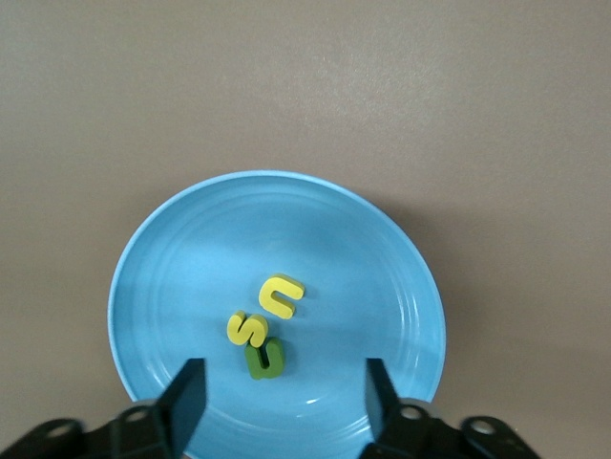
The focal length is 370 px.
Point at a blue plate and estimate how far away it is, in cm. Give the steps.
Position in the image: (172, 249)
Edges: (108, 315), (443, 315)
Size in the image = 443 - 108 = 335 px
Real size ~ 18.9 cm
Depth = focal length * real size / size in the image = 370 * 18.9 / 335 = 20.9 cm
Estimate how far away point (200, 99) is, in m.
0.212
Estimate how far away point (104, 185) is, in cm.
22.7
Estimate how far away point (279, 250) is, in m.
0.220
